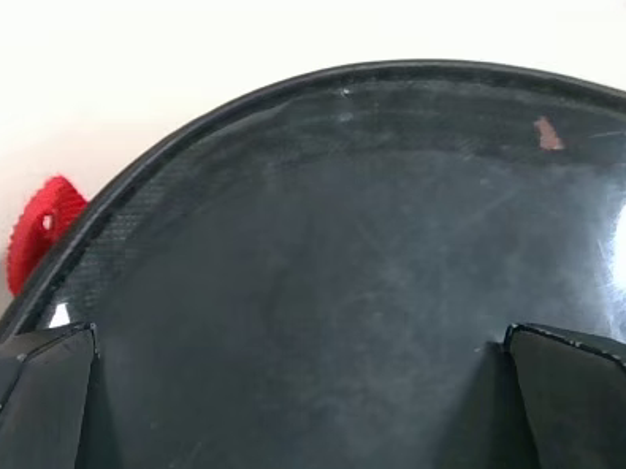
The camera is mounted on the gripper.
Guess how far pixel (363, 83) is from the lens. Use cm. approximately 13.6 cm
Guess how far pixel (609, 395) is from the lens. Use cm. approximately 7.8 cm
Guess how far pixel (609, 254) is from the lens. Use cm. approximately 12.5 cm
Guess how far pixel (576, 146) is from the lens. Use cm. approximately 13.7 cm
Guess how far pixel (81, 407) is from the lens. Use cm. approximately 9.1 cm
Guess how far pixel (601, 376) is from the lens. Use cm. approximately 8.0 cm
